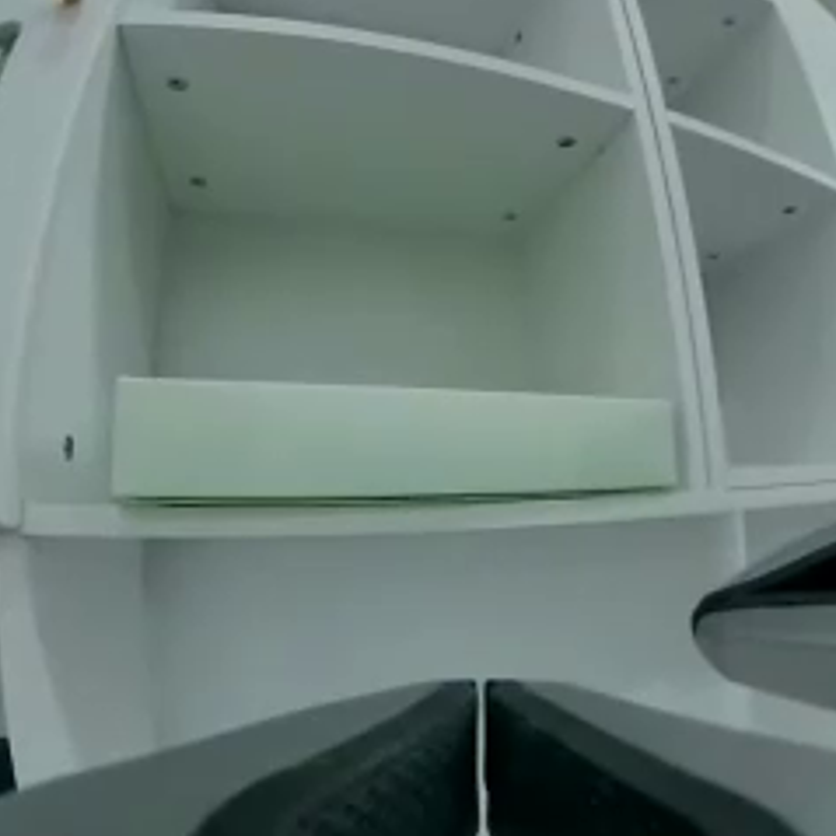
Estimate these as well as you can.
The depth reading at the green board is 26.2 cm.
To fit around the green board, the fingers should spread 5.8 cm.
